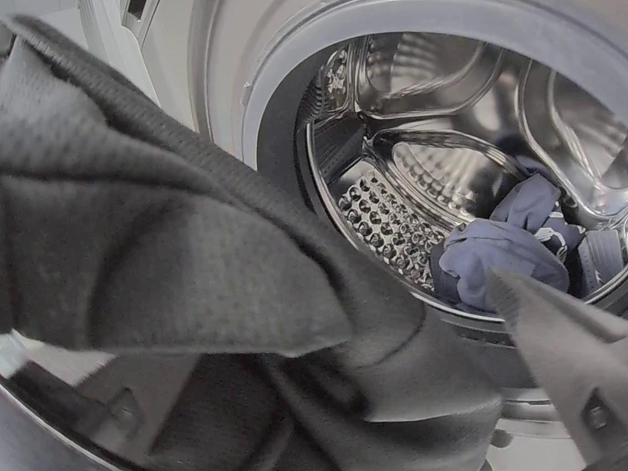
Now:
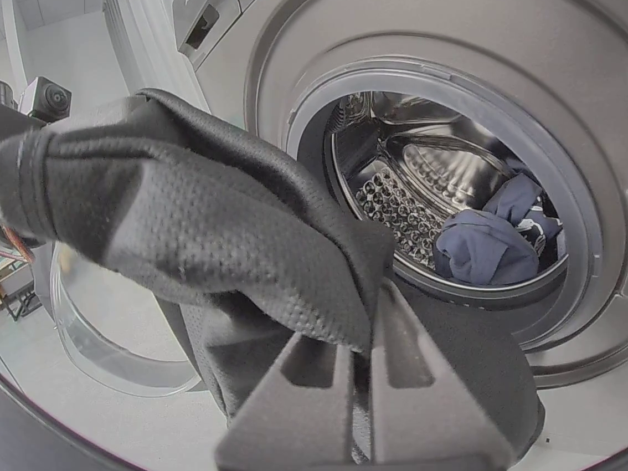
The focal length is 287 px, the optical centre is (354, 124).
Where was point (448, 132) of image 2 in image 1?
[445, 126]
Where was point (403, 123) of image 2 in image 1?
[393, 117]
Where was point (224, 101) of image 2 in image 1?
[169, 86]
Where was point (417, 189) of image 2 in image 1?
[410, 195]
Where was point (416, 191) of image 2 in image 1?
[408, 197]
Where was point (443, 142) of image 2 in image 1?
[438, 138]
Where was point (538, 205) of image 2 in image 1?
[557, 211]
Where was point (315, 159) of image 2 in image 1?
[283, 157]
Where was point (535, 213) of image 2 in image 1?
[555, 220]
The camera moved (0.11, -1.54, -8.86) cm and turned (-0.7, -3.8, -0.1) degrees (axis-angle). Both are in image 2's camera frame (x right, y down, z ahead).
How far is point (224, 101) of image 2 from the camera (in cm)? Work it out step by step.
Same point in image 1: (169, 86)
Lens distortion: too large to triangulate
Depth ≈ 36.7 cm
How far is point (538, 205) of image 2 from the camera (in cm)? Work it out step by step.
Same point in image 1: (557, 211)
Lens distortion: too large to triangulate
Depth ≈ 38.5 cm
